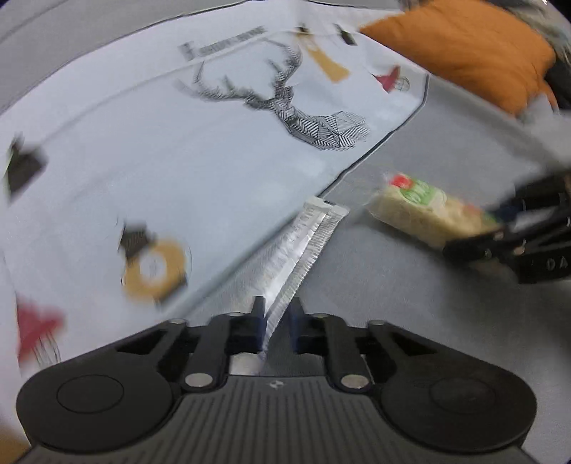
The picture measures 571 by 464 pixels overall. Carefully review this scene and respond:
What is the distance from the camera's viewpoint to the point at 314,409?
50 mm

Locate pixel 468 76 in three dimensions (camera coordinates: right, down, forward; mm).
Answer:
(379, -329, 363)

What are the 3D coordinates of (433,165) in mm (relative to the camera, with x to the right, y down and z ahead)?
(161, -78, 241)

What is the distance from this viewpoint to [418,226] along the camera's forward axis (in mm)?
172

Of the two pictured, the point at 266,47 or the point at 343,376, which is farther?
the point at 266,47

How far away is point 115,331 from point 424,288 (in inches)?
8.41

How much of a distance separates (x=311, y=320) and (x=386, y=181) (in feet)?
0.572

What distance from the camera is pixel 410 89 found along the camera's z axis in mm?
365

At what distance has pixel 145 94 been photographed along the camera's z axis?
224 mm

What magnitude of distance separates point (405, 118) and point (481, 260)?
0.260 metres

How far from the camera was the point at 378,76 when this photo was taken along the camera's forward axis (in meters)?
0.396

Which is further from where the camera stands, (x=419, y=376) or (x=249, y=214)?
(x=249, y=214)

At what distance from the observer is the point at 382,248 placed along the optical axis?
7.11 inches

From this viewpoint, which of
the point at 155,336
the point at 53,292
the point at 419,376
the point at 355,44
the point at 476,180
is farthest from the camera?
the point at 355,44

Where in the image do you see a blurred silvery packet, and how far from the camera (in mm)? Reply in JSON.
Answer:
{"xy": [303, 246], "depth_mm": 178}

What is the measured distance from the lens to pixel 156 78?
231 millimetres

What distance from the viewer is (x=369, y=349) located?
0.281 ft

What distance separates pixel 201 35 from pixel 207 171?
0.671ft
